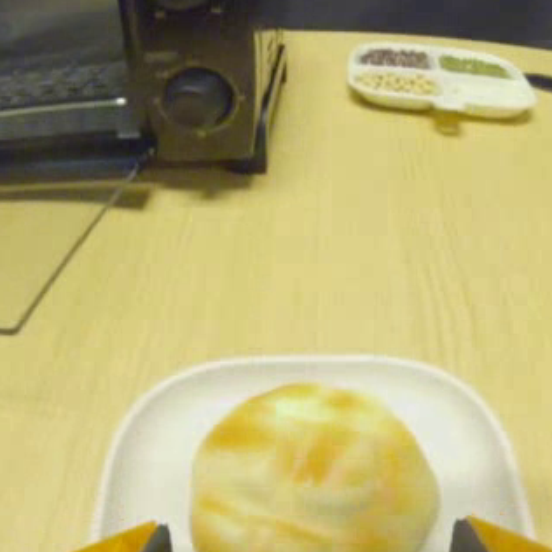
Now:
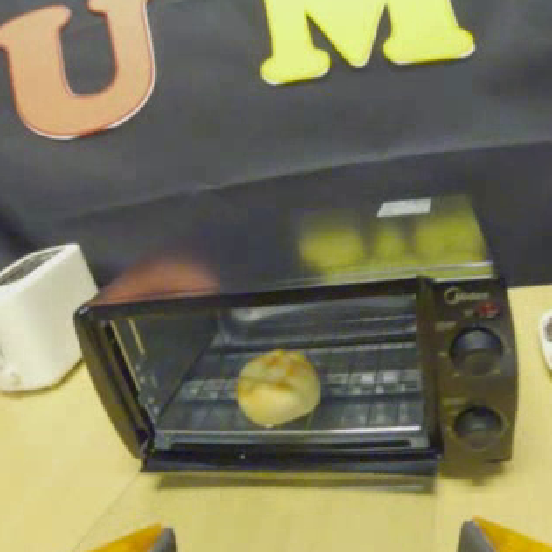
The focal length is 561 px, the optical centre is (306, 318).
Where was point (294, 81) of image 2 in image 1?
out of view
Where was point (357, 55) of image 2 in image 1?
out of view
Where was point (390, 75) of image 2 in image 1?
out of view
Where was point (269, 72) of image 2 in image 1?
out of view
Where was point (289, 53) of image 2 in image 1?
out of view
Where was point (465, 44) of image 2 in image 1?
out of view
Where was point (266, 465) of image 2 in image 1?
out of view
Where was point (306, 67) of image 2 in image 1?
out of view
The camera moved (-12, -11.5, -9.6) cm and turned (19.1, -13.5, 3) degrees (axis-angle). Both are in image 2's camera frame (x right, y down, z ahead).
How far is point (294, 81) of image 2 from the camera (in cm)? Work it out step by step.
Same point in image 1: out of view, so can't triangulate
Depth by eye ≈ 83.5 cm
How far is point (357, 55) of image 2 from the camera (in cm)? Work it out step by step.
Same point in image 1: out of view, so can't triangulate
Depth by eye ≈ 80.4 cm
